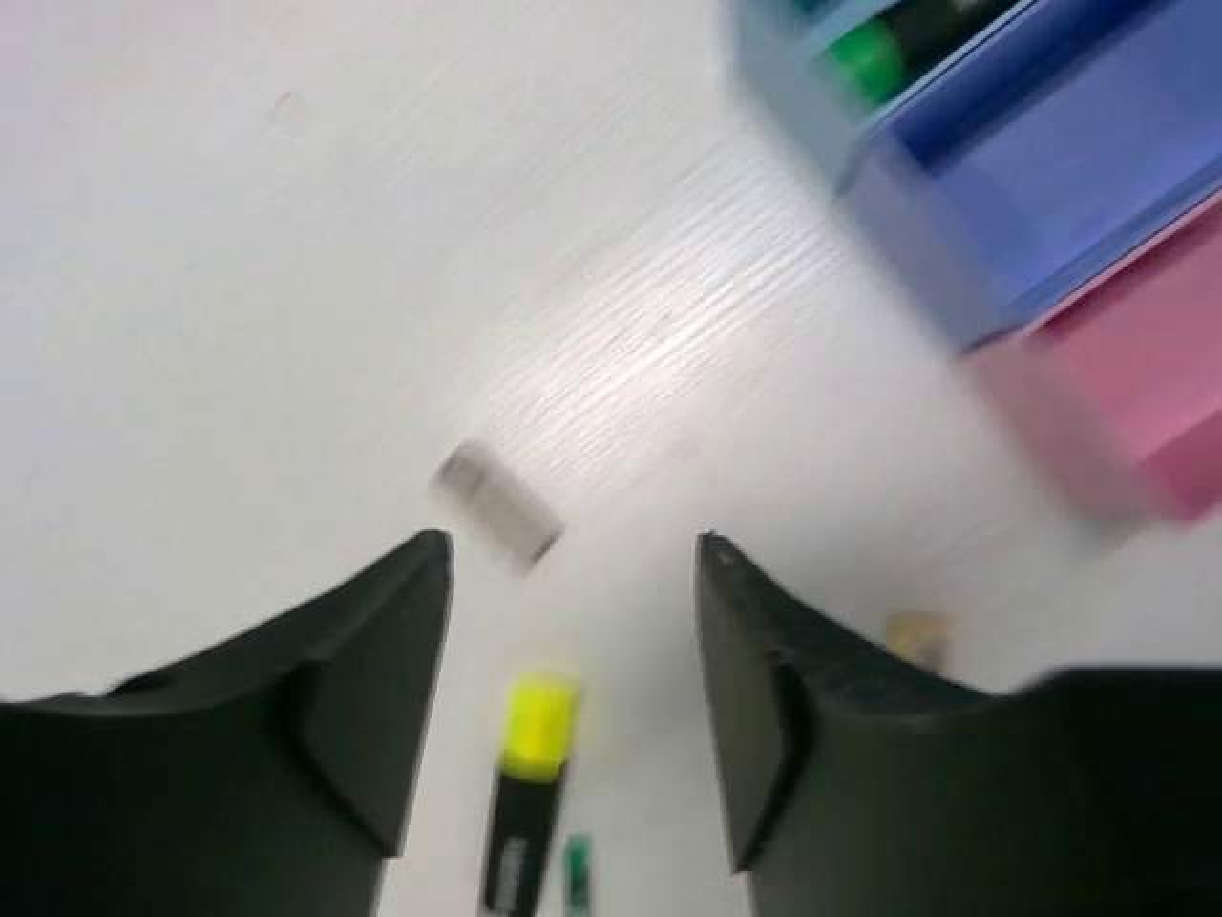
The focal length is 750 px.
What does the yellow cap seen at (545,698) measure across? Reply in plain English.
Looks like 27 mm.
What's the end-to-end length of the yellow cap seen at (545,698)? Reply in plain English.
Estimated 42 mm.
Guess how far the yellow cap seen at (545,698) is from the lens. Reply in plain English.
Approximately 313 mm.
